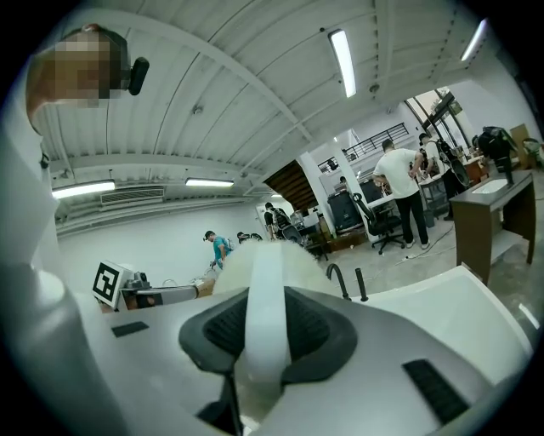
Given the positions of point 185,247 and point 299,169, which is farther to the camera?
point 299,169

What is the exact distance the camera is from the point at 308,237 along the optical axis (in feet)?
11.06

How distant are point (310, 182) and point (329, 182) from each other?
1460 millimetres

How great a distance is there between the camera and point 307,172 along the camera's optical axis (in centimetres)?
326.3

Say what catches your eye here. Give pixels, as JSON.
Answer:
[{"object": "handle", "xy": [264, 324]}]

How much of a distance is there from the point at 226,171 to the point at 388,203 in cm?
336.5

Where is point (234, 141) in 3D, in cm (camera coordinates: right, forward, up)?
(-68.7, 203.2, 145.8)

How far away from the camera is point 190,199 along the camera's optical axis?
114.92 inches

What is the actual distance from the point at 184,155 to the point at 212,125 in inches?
28.47

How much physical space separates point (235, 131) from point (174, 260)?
2.87 metres

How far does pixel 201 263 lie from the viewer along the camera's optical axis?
2.84 meters

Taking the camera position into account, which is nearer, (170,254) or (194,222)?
(170,254)

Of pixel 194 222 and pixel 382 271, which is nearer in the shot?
pixel 382 271

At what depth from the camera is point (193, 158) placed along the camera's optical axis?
1.92 meters

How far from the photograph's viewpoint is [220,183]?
261.3 centimetres

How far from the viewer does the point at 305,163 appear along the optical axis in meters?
3.36

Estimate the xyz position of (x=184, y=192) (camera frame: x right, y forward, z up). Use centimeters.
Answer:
(-216.3, 277.6, 77.0)

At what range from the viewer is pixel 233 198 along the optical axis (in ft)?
12.88
